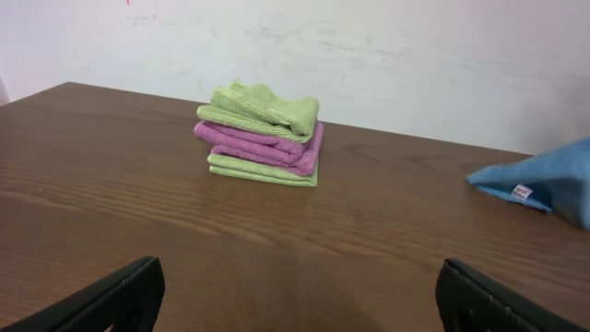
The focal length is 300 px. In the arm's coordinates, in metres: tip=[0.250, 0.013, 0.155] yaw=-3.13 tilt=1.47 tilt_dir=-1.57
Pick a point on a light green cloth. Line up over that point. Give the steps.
Light green cloth: pixel (246, 107)
Spot straight below the gripper: below the image
Gap right in the image ≈ -0.057 m
Gap up in the image ≈ 0.307 m
Image right, in the arm's axes = (cos(yaw), sin(yaw)) = (cos(-3.13), sin(-3.13)) = (-1.000, -0.012)
Image up, in the arm's axes = (-sin(yaw), cos(yaw)) = (0.012, -1.000)
Move = gap right × image right + gap up × image up = -0.057 × (-1.000, -0.012) + 0.307 × (0.012, -1.000) = (0.061, -0.306) m
Goal = tip + move = (0.250, 0.013) + (0.061, -0.306) = (0.311, -0.293) m
Length of the move = √(0.061² + (-0.306)²) = 0.312 m
Lined up already (within 0.02 m)? 0.312 ≥ 0.02, so no
